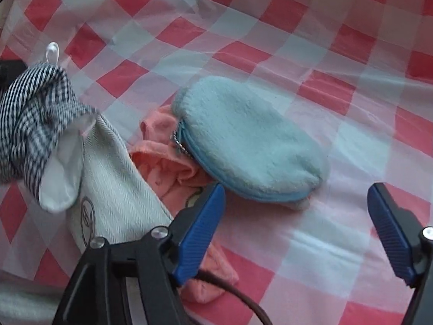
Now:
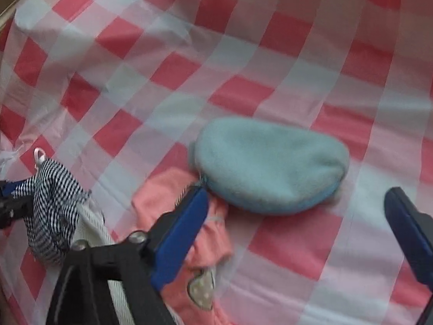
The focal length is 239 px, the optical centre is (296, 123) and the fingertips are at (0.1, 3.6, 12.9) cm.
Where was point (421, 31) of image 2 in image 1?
[402, 23]
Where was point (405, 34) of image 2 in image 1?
[387, 24]
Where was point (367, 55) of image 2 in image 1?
[353, 37]
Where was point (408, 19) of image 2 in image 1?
[392, 11]
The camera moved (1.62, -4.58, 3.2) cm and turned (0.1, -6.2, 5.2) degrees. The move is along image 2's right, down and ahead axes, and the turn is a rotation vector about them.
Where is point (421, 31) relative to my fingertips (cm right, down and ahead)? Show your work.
Match in image 1: (402, 23)
Lens distortion: too large to triangulate
Depth by eye ≈ 24.2 cm
Right of the camera ≈ 15.1 cm
Down from the camera ≈ -11.0 cm
Offset = (right, down, depth) - fingertips = (15.1, -11.0, 24.2) - (0.1, 3.6, 12.9) = (15.0, -14.6, 11.3) cm
Would closing now pinch that exact spot? no
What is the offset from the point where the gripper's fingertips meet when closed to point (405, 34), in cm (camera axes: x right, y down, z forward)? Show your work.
Match in image 1: (387, 24)
Lens distortion: too large to triangulate
Depth by eye ≈ 25.3 cm
Right of the camera ≈ 13.2 cm
Down from the camera ≈ -10.8 cm
Offset = (right, down, depth) - fingertips = (13.2, -10.8, 25.3) - (0.1, 3.6, 12.9) = (13.1, -14.4, 12.4) cm
Would closing now pinch that exact spot? no
